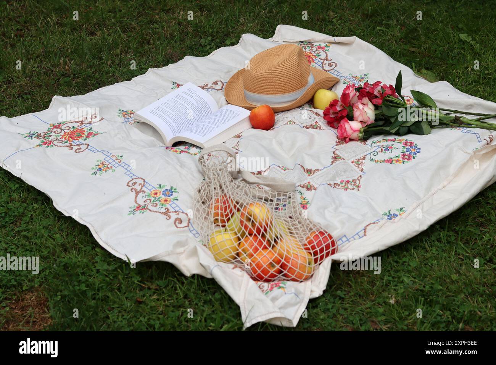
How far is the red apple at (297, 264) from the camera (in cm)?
227.7
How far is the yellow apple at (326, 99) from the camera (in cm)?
343.6
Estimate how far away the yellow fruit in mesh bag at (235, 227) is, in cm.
237.3
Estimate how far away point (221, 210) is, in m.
2.443
